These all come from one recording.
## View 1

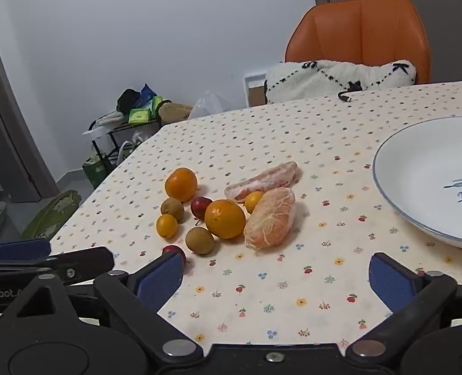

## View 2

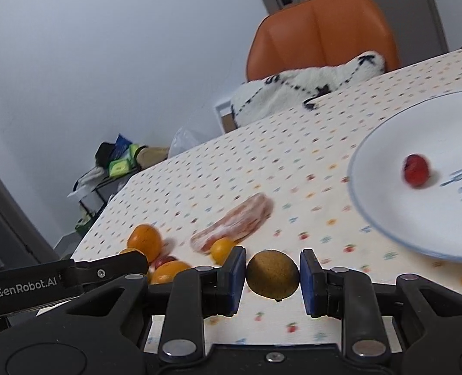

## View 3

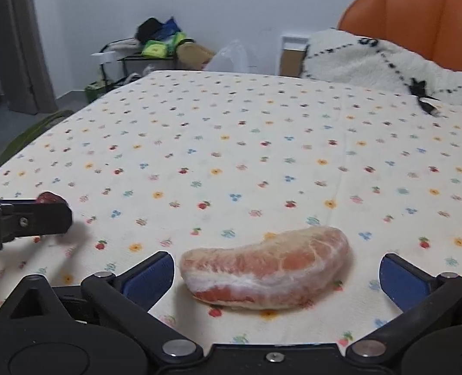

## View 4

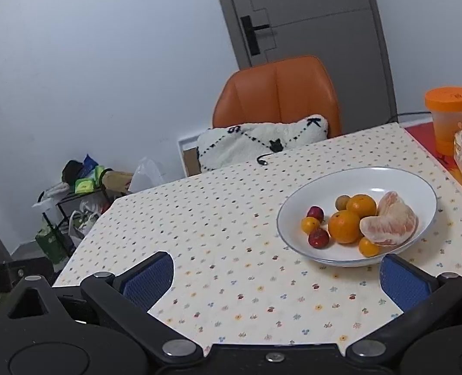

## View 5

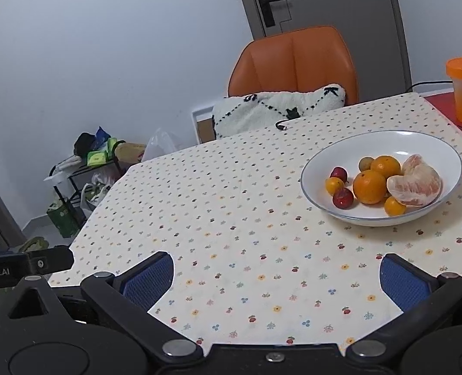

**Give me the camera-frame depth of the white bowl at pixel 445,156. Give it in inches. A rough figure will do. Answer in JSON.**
{"answer_in": 13}

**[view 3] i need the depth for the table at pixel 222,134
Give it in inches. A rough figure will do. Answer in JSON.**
{"answer_in": 11}

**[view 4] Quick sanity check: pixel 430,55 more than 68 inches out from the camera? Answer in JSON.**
{"answer": false}

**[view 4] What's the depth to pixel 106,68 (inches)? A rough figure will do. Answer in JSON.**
{"answer_in": 72}

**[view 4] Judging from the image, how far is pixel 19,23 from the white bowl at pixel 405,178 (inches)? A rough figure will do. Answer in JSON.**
{"answer_in": 97}

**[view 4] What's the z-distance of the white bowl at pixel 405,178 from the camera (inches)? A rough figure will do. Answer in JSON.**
{"answer_in": 16}

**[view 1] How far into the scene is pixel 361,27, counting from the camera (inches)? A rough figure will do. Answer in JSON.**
{"answer_in": 34}

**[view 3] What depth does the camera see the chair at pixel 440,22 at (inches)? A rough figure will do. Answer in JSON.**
{"answer_in": 23}

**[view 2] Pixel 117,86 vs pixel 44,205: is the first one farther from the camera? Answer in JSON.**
{"answer": false}

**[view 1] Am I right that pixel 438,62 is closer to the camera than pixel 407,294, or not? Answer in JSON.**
{"answer": false}

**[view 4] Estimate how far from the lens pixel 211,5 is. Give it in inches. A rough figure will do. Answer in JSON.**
{"answer_in": 64}

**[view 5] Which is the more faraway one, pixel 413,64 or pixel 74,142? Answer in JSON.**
{"answer": "pixel 74,142"}

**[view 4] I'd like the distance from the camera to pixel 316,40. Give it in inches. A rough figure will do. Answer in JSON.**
{"answer_in": 65}

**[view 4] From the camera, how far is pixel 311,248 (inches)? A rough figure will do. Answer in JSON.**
{"answer_in": 15}

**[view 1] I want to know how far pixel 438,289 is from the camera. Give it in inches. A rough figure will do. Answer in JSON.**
{"answer_in": 3}

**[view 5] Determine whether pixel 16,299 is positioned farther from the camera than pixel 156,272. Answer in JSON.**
{"answer": false}

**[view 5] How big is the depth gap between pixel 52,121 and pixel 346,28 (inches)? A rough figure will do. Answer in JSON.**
{"answer_in": 20}

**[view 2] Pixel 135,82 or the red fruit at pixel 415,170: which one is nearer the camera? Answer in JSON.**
{"answer": "red fruit at pixel 415,170"}

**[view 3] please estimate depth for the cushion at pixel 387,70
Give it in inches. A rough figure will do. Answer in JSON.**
{"answer_in": 24}

